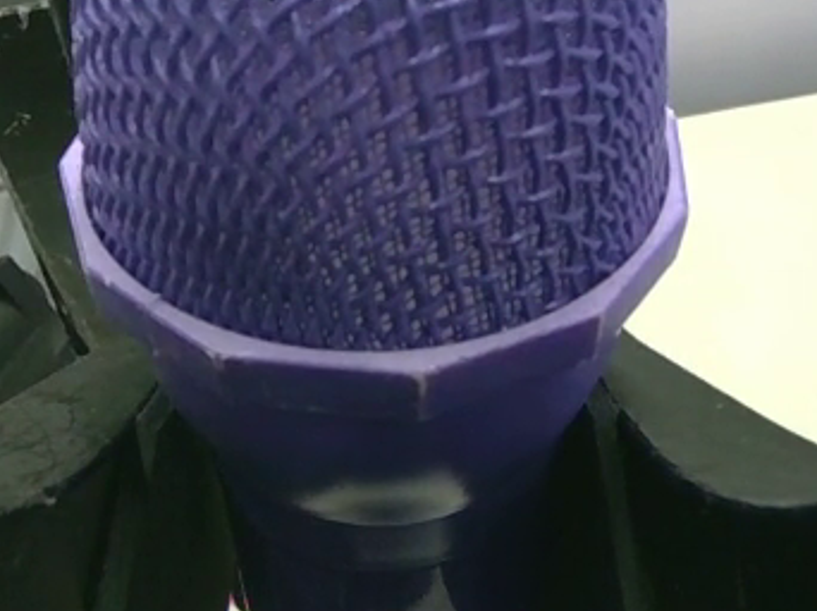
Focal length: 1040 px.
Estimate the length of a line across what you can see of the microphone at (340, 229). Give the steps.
True span: about 4.6 cm
Edges: (75, 229), (682, 229)
Span in pixels = 682 - 75 = 607 px
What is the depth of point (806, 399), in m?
0.612
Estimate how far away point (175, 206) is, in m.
0.070
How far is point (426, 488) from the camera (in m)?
0.082
